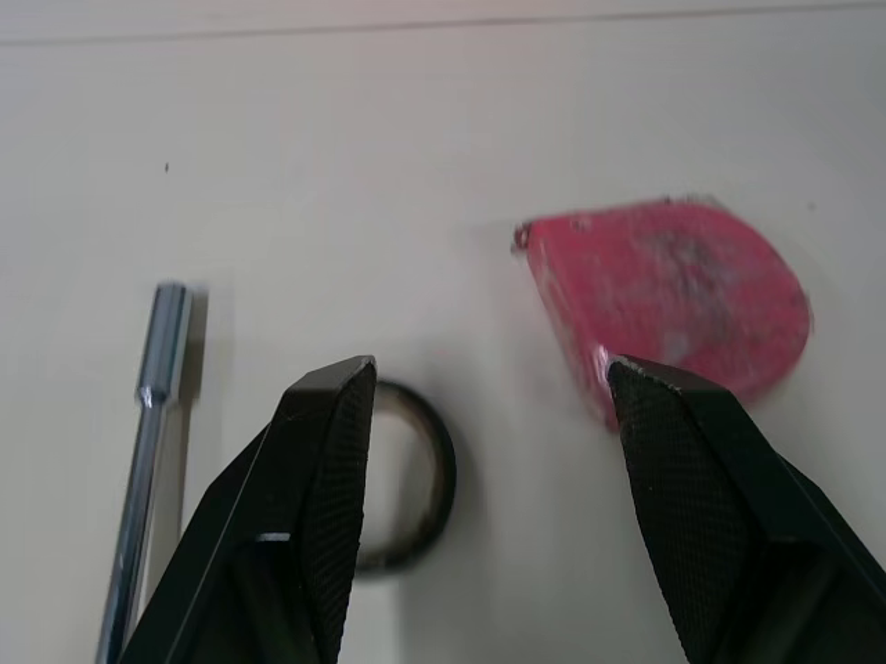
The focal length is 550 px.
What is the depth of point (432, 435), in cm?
12.6
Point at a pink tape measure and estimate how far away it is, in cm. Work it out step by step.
Position in the image: (680, 303)
Edges: (554, 327), (798, 281)
Apparent size = sqrt((798 - 554)**2 + (327 - 281)**2) = 248 px
True size ~ 6.1 cm
Depth = focal length * true size / apparent size = 550 * 6.1 / 248 = 13.5 cm
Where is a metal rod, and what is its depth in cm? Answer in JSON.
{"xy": [146, 443], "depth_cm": 11.9}
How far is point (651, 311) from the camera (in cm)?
12.7
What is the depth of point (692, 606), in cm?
7.2
